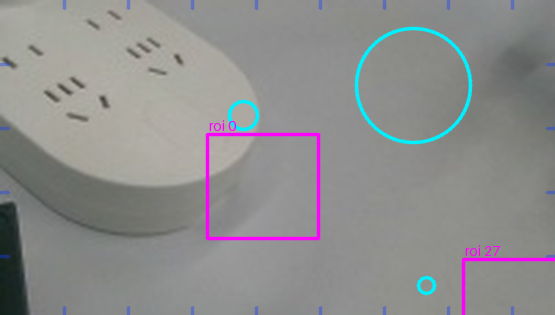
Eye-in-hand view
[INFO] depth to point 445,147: 33 centimeters
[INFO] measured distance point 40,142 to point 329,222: 13 centimeters
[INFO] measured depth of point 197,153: 23 centimeters
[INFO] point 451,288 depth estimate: 26 centimeters
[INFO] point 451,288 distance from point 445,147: 9 centimeters
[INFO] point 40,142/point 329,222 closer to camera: point 40,142
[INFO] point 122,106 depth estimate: 23 centimeters
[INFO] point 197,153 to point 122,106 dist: 4 centimeters
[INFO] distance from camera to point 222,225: 25 centimeters
